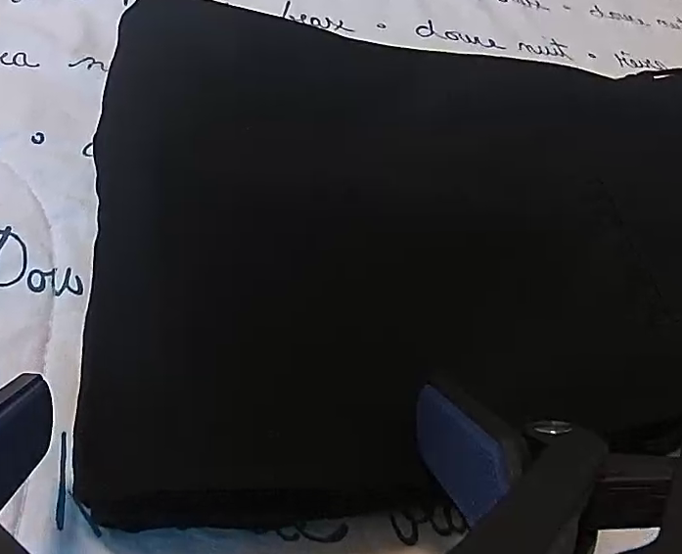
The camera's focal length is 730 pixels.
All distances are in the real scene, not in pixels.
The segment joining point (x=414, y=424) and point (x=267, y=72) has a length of 0.144 metres.
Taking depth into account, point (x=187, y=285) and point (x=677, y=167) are 0.189 metres apart.
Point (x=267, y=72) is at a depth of 0.250 metres.
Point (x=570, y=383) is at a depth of 0.175 metres.
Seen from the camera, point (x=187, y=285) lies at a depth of 0.173 metres.
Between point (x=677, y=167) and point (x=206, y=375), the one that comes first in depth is point (x=206, y=375).
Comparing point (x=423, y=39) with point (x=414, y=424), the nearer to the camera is point (x=414, y=424).
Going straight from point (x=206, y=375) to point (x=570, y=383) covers 0.089 metres.
